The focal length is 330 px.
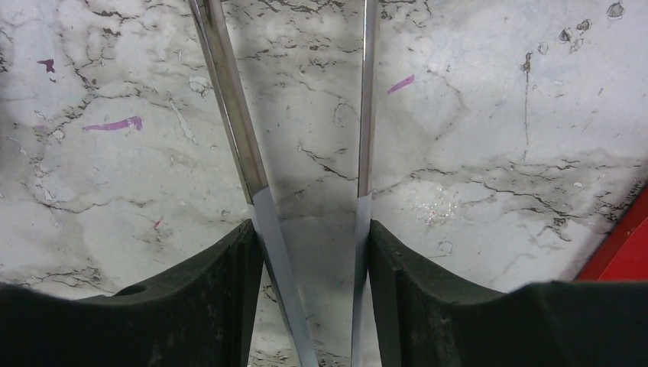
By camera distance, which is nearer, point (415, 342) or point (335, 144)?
point (415, 342)

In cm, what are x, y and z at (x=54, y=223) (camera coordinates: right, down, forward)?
(-12.8, 1.8, 15.5)

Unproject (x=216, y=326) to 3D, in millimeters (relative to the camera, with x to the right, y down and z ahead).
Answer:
(-28, 36, 85)

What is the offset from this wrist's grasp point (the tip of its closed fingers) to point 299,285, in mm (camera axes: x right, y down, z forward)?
(-8, 30, 13)

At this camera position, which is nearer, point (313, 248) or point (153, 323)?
point (153, 323)

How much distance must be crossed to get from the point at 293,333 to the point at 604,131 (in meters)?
0.166

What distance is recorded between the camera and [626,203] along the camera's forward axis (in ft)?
0.481

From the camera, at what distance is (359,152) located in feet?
0.468

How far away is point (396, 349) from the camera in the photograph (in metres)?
0.083

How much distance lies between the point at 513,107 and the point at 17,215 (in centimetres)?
22.8

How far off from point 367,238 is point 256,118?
0.238 feet

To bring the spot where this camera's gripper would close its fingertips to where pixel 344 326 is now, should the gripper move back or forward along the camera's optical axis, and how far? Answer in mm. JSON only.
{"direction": "forward", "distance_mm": 19}

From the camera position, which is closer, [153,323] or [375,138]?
[153,323]

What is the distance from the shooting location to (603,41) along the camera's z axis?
12.8 centimetres

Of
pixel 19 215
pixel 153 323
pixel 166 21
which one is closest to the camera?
pixel 153 323

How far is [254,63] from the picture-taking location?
0.133 metres

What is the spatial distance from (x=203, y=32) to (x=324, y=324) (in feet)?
0.473

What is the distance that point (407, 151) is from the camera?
0.142 meters

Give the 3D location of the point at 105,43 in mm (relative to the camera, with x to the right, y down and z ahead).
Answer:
(-89, -57, 132)

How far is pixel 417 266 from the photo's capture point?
92 millimetres

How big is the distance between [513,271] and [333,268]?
0.086 metres

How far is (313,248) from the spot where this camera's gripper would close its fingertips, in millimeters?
13

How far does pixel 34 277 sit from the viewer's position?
6.45 inches

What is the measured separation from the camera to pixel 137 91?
5.40 inches

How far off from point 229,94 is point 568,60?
0.136 metres

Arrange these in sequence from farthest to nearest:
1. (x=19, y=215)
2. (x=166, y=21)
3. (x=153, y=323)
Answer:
(x=19, y=215) > (x=166, y=21) > (x=153, y=323)

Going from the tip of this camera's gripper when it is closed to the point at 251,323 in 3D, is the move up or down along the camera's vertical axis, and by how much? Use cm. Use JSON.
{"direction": "down", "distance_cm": 3.3}
